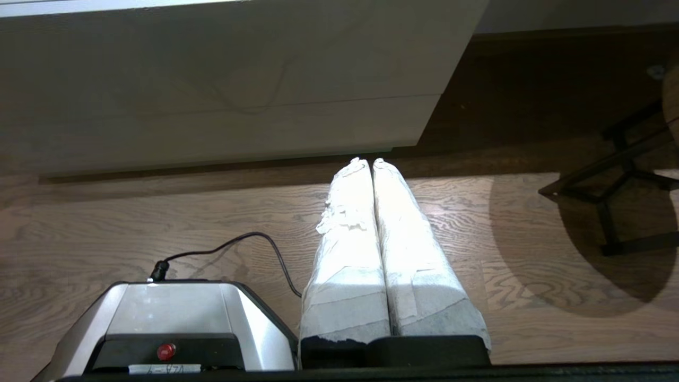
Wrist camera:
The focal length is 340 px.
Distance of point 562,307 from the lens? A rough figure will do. Roughly 91 cm from the viewpoint.
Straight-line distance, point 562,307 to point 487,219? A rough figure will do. About 30 cm apart.
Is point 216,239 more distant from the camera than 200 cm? Nope.
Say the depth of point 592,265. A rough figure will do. Approximately 94 cm.
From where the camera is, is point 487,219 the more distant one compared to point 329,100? Yep.
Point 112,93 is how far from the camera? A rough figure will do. Approximately 60 cm.
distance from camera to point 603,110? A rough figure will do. The camera is 101 cm from point 603,110.
